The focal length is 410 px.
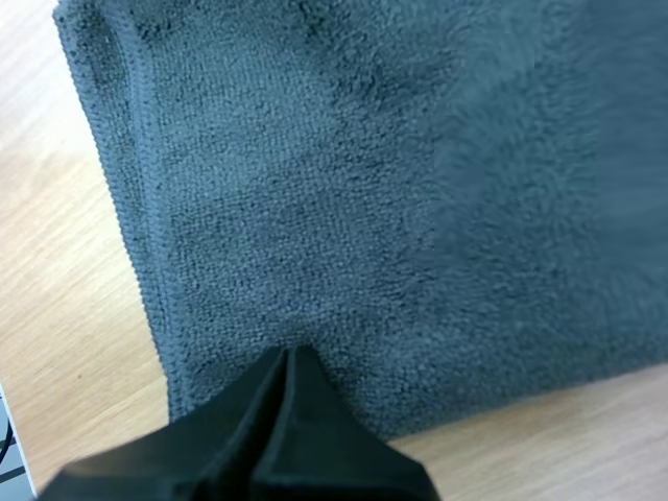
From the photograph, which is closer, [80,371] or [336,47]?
[336,47]

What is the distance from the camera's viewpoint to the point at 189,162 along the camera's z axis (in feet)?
0.392

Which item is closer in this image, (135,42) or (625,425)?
(625,425)

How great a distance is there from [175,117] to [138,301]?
6.2 centimetres

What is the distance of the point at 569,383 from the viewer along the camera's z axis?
95 millimetres

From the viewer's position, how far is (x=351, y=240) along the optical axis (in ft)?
0.357

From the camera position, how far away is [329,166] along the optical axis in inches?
4.35

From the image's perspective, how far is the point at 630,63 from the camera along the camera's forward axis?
0.093 m

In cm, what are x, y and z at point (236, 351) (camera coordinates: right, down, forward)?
(-2.8, 2.7, 11.4)

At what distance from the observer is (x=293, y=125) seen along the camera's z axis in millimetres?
113

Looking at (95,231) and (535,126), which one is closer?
(535,126)

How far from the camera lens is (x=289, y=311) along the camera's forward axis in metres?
0.111

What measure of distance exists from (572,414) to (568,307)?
3.1 centimetres

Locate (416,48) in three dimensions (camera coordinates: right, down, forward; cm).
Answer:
(2.1, -5.3, 10.4)

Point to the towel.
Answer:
(365, 177)

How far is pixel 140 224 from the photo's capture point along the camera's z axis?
0.126 m

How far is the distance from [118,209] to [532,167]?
0.122 metres
